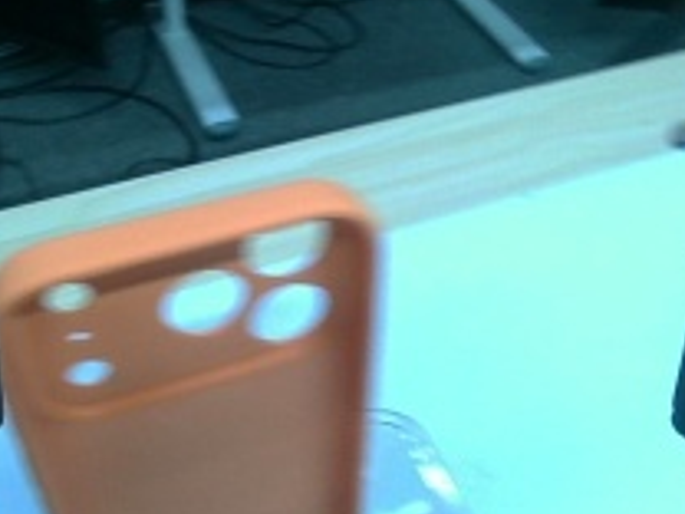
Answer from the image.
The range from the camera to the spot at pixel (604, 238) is 35.3 centimeters.
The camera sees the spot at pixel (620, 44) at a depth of 178.1 centimeters.
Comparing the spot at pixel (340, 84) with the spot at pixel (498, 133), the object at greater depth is the spot at pixel (340, 84).
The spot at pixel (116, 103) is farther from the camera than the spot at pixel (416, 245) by 113.0 centimeters.
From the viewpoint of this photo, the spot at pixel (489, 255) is 33.9 centimeters away.
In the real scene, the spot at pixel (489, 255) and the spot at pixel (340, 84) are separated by 129.9 centimeters, point to point.
